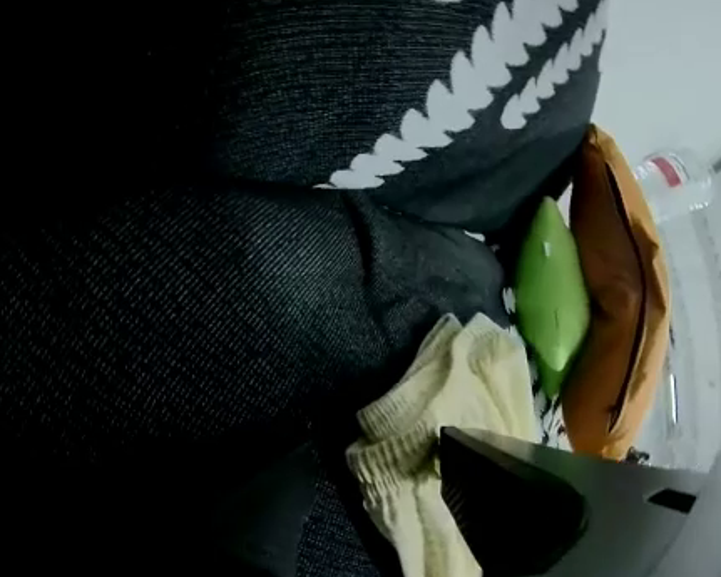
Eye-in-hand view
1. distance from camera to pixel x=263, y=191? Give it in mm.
Roughly 121 millimeters.
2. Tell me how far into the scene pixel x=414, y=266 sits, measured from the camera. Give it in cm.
About 20.6 centimeters.
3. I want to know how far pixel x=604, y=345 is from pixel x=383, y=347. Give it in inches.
approx 14.6 inches
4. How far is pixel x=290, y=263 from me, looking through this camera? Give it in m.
Its depth is about 0.116 meters.
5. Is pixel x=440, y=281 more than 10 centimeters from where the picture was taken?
yes
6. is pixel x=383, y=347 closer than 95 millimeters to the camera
no
